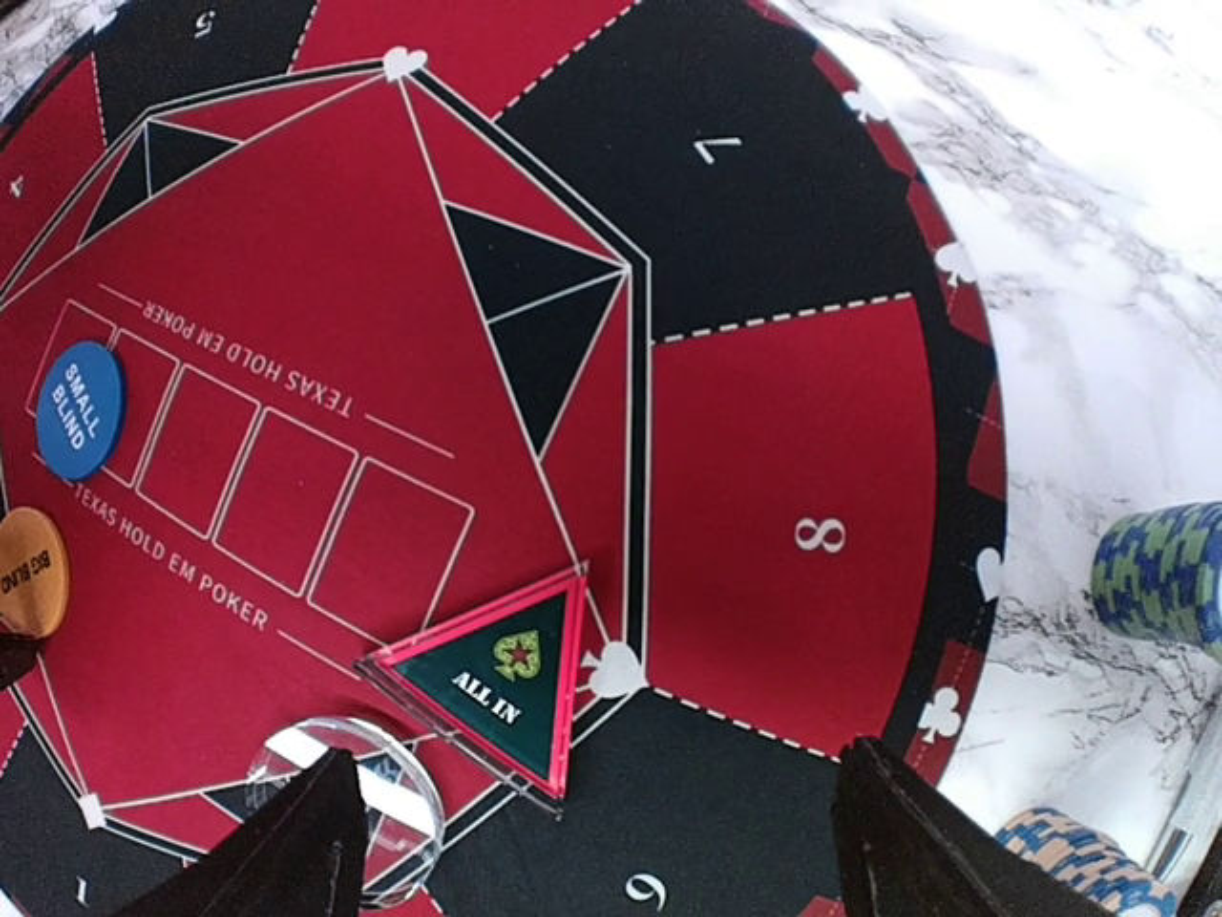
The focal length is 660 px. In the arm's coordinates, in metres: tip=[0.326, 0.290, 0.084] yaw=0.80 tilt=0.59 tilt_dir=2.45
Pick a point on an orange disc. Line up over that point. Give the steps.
Orange disc: pixel (31, 545)
Spot straight below the gripper: (614, 688)
Gap right in the picture ≈ -0.210 m
Gap up in the picture ≈ 0.031 m
Picture right, in the arm's axes = (cos(yaw), sin(yaw)) = (cos(0.80), sin(0.80)) = (0.697, 0.717)
Picture up, in the arm's axes = (-sin(yaw), cos(yaw)) = (-0.717, 0.697)
Move = gap right × picture right + gap up × picture up = -0.210 × (0.697, 0.717) + 0.031 × (-0.717, 0.697) = (-0.169, -0.129) m
Goal = tip + move = (0.326, 0.290) + (-0.169, -0.129) = (0.157, 0.161) m
Distance to move = √((-0.169)² + (-0.129)²) = 0.213 m
Lined up before moving (within 0.02 m)? 0.213 ≥ 0.02, so no
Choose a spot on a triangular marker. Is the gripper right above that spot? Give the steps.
Triangular marker: pixel (493, 673)
Spot straight below the gripper: (614, 688)
Gap right in the picture ≈ -0.032 m
Gap up in the picture ≈ 0.004 m
Picture right, in the arm's axes = (cos(yaw), sin(yaw)) = (cos(0.80), sin(0.80)) = (0.697, 0.717)
Picture up, in the arm's axes = (-sin(yaw), cos(yaw)) = (-0.717, 0.697)
Move = gap right × picture right + gap up × picture up = -0.032 × (0.697, 0.717) + 0.004 × (-0.717, 0.697) = (-0.025, -0.020) m
Goal = tip + move = (0.326, 0.290) + (-0.025, -0.020) = (0.301, 0.270) m
Distance to move = √((-0.025)² + (-0.020)²) = 0.032 m
Lined up (within 0.02 m)? 0.032 ≥ 0.02, so no
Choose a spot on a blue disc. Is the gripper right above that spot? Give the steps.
Blue disc: pixel (83, 400)
Spot straight below the gripper: (614, 688)
Gap right in the picture ≈ -0.183 m
Gap up in the picture ≈ 0.083 m
Picture right, in the arm's axes = (cos(yaw), sin(yaw)) = (cos(0.80), sin(0.80)) = (0.697, 0.717)
Picture up, in the arm's axes = (-sin(yaw), cos(yaw)) = (-0.717, 0.697)
Move = gap right × picture right + gap up × picture up = -0.183 × (0.697, 0.717) + 0.083 × (-0.717, 0.697) = (-0.187, -0.073) m
Goal = tip + move = (0.326, 0.290) + (-0.187, -0.073) = (0.139, 0.217) m
Distance to move = √((-0.187)² + (-0.073)²) = 0.201 m
Lined up (within 0.02 m)? 0.201 ≥ 0.02, so no
